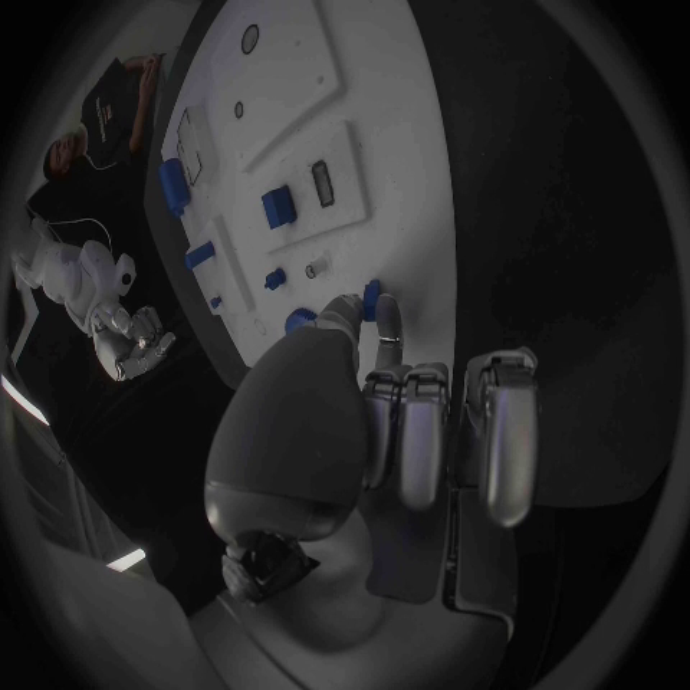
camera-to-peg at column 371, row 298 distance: 5.2 inches
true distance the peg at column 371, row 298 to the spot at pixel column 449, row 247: 2.3 inches
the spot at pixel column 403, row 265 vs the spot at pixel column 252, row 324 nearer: the spot at pixel column 403, row 265
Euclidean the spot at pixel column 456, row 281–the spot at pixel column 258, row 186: 6.6 inches
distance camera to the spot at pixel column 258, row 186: 5.3 inches
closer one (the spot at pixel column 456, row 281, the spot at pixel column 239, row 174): the spot at pixel column 456, row 281
